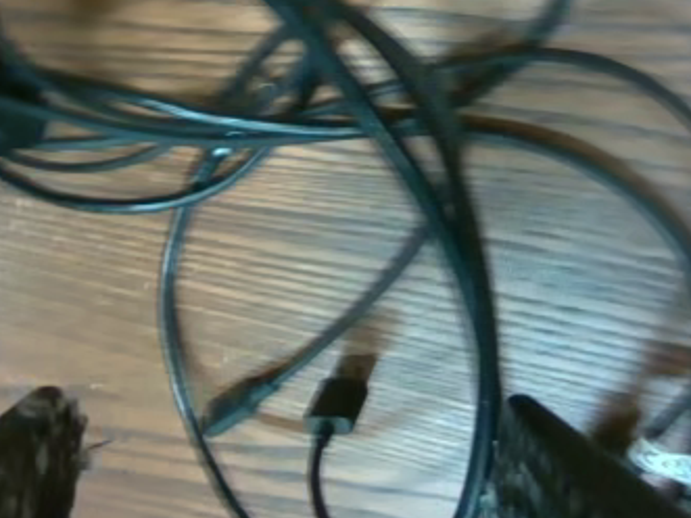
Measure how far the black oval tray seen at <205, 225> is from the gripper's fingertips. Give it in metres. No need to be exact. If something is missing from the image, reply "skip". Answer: skip
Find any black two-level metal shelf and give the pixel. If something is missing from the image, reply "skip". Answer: skip
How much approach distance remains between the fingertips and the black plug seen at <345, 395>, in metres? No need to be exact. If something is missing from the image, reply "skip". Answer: About 0.10 m.
